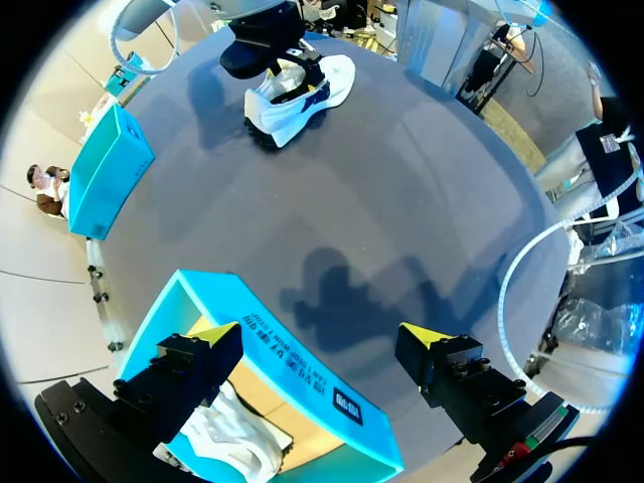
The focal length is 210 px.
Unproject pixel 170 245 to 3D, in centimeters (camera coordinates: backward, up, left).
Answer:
(-35.3, 0.3, 30.3)

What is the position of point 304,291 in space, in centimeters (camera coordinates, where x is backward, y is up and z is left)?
(-32.1, -6.9, 2.5)

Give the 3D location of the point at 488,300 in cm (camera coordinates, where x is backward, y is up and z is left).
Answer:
(-29.2, -9.9, -30.9)

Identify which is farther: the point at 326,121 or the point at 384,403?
the point at 326,121

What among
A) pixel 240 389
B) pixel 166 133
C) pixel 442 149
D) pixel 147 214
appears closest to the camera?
pixel 240 389

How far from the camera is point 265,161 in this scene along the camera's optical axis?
0.362 metres

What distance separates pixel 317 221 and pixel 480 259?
302mm

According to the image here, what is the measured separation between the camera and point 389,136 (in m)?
0.353

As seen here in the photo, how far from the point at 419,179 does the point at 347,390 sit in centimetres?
37.0

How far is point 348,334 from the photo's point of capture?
0.305 metres

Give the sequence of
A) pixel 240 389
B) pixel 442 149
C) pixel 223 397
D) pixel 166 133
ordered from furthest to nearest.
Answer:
1. pixel 166 133
2. pixel 442 149
3. pixel 240 389
4. pixel 223 397

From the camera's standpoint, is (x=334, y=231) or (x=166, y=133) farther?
(x=166, y=133)

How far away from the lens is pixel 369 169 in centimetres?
34.4

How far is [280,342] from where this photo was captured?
25.6 cm

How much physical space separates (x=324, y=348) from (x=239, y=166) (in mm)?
354

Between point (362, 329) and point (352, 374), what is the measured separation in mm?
80

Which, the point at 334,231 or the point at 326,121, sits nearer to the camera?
the point at 334,231

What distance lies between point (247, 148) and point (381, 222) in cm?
29.1

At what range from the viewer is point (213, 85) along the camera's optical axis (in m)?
0.425

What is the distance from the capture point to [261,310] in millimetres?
298

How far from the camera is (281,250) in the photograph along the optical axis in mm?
333

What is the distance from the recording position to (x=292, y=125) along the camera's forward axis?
0.339 m

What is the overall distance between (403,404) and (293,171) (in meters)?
0.455
